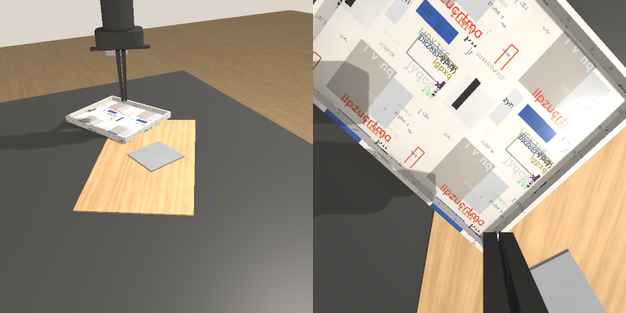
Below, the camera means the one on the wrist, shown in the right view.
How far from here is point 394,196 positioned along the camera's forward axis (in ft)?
0.641

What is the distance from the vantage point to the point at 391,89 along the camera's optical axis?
171mm

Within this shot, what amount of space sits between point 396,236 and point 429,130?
0.368ft

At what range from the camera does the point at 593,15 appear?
15.8 cm

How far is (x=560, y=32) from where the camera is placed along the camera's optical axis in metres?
0.156

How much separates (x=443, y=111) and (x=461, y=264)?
14.9 centimetres

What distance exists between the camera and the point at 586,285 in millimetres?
197

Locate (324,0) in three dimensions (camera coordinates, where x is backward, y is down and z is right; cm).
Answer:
(-14.9, -11.3, -10.5)

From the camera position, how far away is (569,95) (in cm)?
16.5

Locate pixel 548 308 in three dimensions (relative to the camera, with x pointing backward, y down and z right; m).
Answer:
(-0.204, 0.153, 0.080)

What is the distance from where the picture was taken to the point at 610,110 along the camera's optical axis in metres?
0.165

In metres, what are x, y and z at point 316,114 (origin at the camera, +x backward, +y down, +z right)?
(-0.184, -0.038, -0.137)

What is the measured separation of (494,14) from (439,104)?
8.1 centimetres

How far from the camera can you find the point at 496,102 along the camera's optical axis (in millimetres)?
169

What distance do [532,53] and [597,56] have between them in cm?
4.8

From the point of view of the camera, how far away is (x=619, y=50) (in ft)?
0.530

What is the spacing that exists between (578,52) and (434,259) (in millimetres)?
224

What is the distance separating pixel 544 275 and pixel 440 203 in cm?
12.4
